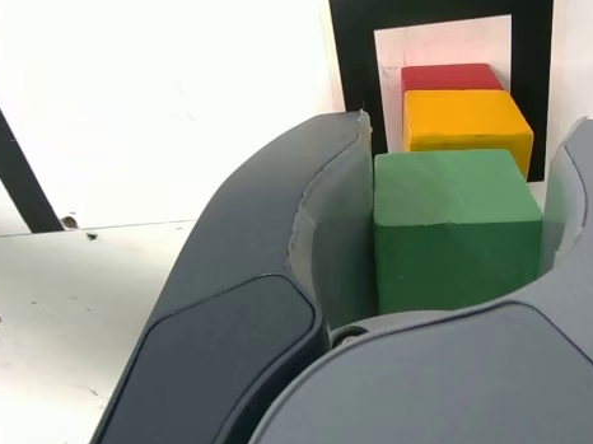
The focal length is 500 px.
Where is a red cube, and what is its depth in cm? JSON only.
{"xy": [449, 76], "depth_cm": 21.6}
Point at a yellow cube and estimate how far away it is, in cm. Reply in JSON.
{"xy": [467, 120], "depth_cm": 17.2}
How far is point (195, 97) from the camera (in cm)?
23.9
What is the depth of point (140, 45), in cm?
22.7
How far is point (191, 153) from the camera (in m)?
0.254
